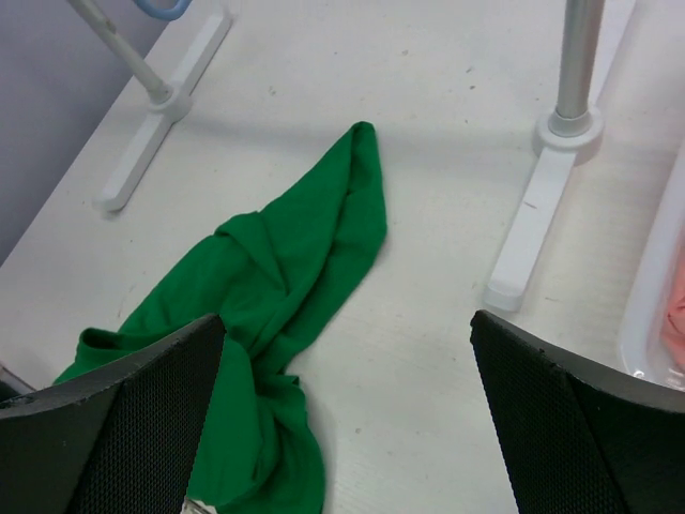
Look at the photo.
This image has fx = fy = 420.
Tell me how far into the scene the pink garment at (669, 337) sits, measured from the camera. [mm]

287 millimeters

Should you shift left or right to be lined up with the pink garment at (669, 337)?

right

